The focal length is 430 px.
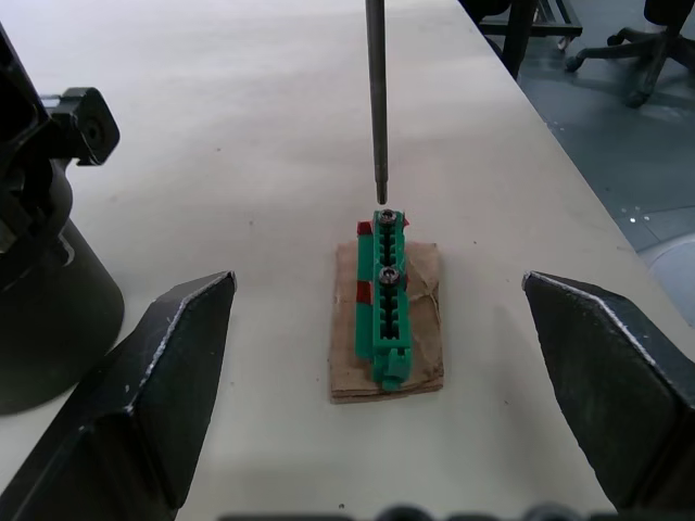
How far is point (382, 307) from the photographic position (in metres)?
0.10

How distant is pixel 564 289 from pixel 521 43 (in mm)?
760

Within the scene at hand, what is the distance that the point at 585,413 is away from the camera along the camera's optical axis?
75mm

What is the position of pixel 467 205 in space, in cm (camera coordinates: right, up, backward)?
(4.1, 1.8, -14.1)

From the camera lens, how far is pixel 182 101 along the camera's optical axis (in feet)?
0.65

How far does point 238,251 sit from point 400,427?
71 mm

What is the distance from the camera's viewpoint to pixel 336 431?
95 millimetres

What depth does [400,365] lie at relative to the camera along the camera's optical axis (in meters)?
0.09

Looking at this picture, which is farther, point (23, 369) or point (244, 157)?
point (244, 157)

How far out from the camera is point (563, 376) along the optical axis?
83mm

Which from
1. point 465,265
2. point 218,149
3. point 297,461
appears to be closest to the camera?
point 297,461

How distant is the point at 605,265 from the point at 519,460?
0.07m

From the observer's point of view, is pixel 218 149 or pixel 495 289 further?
pixel 218 149

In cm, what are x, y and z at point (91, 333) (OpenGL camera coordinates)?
(-6.4, -1.9, -10.6)

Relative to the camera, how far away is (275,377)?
0.342 ft

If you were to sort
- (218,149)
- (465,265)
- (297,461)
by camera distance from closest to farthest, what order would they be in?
1. (297,461)
2. (465,265)
3. (218,149)

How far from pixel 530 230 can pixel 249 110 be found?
129mm

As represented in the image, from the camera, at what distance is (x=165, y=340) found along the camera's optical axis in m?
0.07

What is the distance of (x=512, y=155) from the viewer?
15.8 centimetres

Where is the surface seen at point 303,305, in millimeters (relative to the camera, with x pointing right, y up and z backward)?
(-11, -13, -118)

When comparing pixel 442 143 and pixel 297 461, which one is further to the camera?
pixel 442 143

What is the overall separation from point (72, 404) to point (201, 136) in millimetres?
140

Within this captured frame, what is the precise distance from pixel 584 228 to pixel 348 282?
77mm
